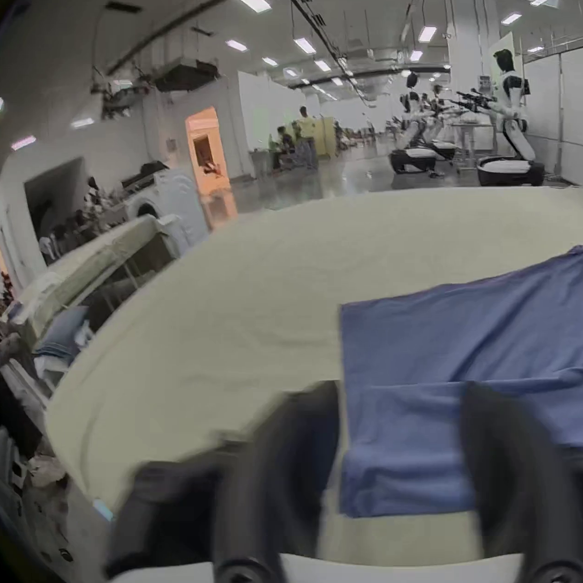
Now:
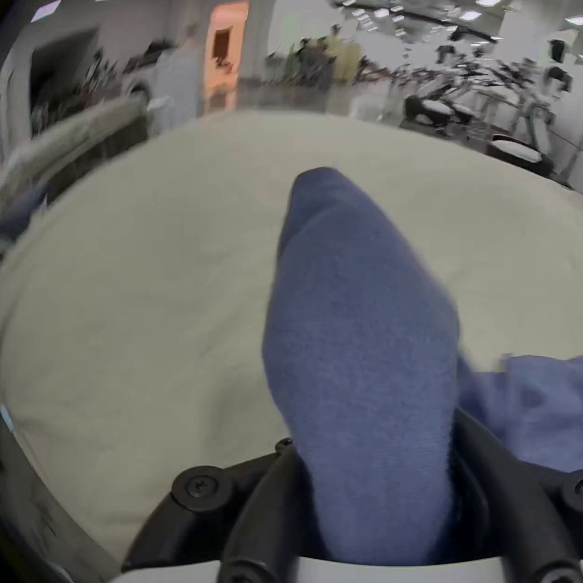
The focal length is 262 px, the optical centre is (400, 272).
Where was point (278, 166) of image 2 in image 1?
[315, 261]
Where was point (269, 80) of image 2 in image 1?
[260, 174]
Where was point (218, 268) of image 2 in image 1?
[307, 355]
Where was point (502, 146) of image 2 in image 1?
[491, 168]
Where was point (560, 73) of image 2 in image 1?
[515, 80]
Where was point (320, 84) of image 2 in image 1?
[307, 164]
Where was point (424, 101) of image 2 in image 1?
[407, 151]
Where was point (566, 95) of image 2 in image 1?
[529, 97]
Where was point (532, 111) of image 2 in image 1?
[505, 125]
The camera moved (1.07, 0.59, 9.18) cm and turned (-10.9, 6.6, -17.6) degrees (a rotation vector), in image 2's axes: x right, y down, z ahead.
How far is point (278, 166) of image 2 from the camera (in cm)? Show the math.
In image 1: (315, 261)
Lens distortion: too large to triangulate
Depth ≈ 44.7 cm
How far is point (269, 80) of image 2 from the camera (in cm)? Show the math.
In image 1: (260, 174)
Lens distortion: too large to triangulate
Depth ≈ 490.7 cm
